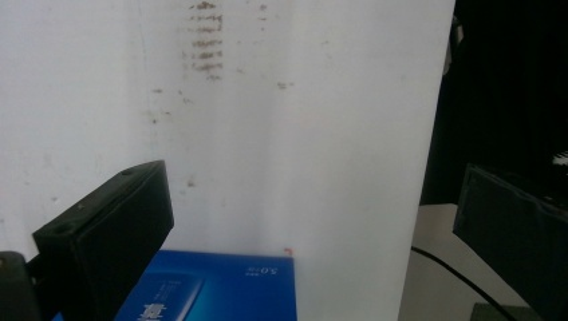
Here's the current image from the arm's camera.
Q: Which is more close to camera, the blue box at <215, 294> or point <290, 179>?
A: Of the blue box at <215, 294> and point <290, 179>, nearest the camera position is the blue box at <215, 294>.
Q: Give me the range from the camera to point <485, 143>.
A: From the viewpoint of this photo, point <485, 143> is 421mm away.
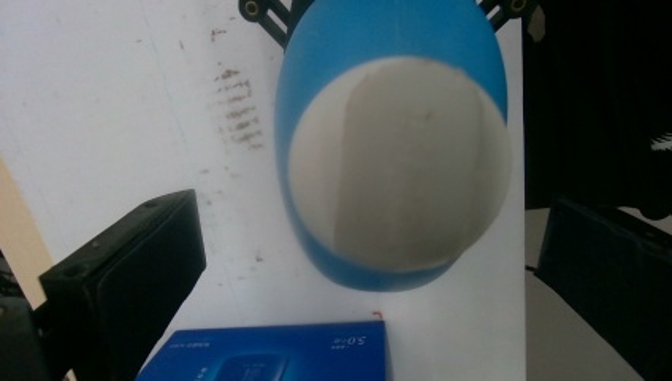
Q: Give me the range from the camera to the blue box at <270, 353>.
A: From the viewpoint of this photo, the blue box at <270, 353> is 339mm away.
